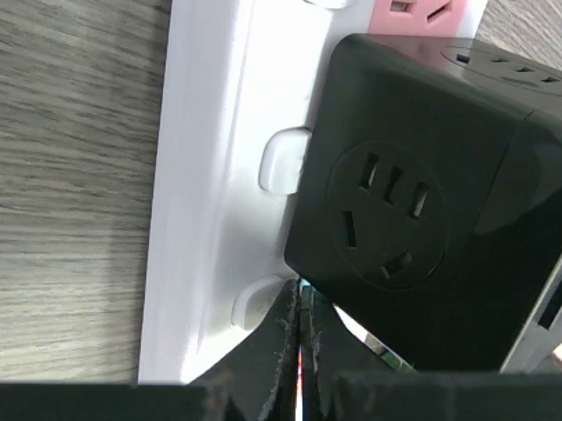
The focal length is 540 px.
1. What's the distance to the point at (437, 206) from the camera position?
9.9 centimetres
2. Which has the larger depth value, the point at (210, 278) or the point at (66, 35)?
The point at (210, 278)
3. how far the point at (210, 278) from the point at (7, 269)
4.6 centimetres
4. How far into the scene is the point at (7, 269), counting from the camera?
12.7 centimetres
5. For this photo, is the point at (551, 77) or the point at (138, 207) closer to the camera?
The point at (551, 77)
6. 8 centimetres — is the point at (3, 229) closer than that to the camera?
No
